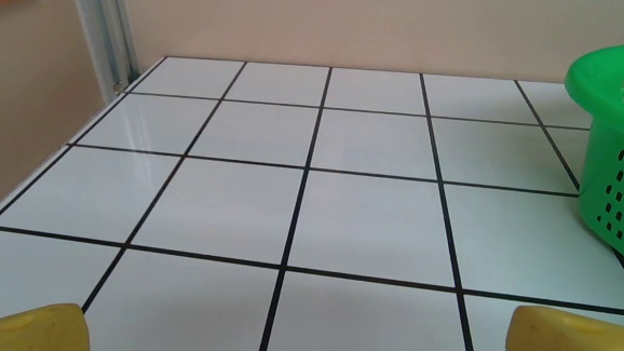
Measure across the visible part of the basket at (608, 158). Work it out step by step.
Real size ≈ 11.5 cm
Edge pixels: (601, 50), (601, 239)
Size in pixels = 239 − 50 = 189 px
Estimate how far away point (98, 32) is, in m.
0.459
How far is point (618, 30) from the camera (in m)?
0.416
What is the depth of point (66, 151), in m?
0.348
